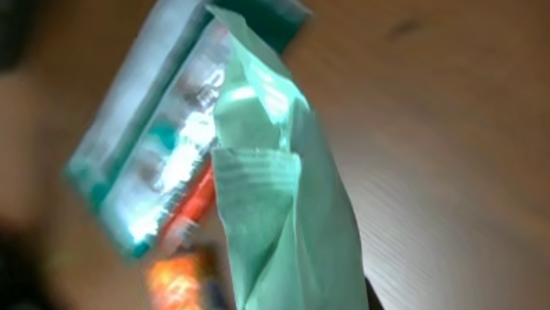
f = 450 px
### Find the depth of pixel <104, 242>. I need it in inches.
~20.1 inches

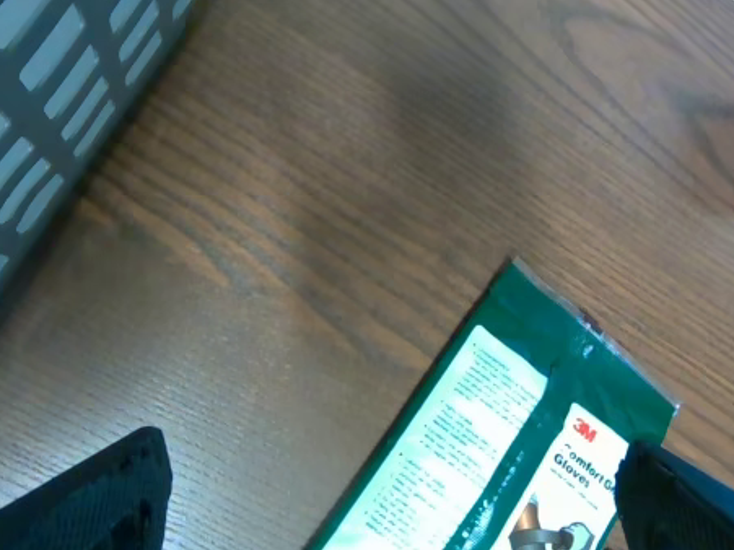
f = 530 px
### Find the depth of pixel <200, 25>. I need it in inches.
~11.3 inches

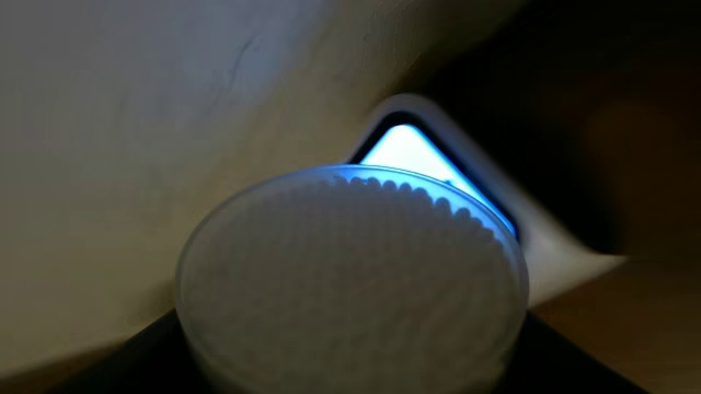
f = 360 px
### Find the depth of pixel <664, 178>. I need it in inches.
~6.4 inches

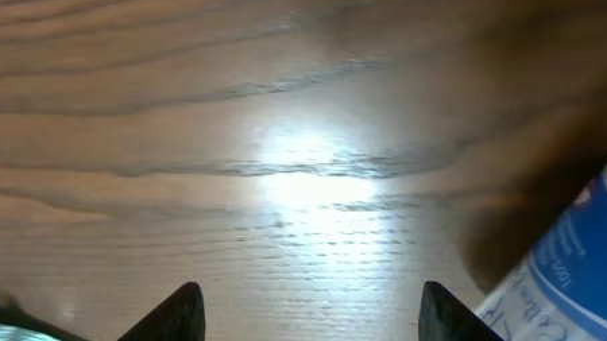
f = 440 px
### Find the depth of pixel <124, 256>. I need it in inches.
~7.8 inches

